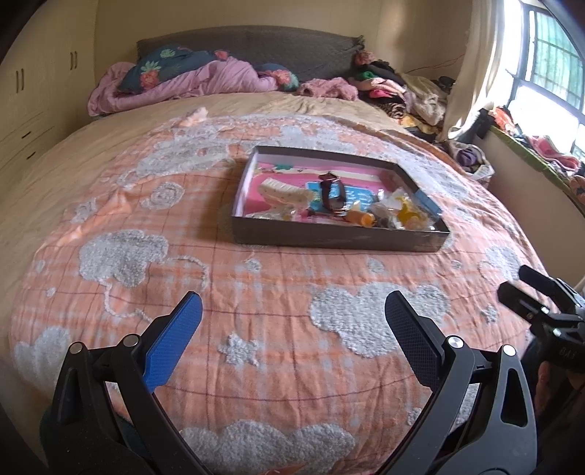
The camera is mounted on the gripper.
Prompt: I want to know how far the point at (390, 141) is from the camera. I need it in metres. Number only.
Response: 0.69

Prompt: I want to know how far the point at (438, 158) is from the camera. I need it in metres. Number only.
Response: 0.65

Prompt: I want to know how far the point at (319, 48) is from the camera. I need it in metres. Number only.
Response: 1.50

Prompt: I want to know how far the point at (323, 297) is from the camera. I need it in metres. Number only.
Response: 0.22

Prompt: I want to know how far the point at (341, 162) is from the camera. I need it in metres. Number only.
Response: 0.43

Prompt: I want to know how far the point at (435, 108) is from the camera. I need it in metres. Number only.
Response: 1.30

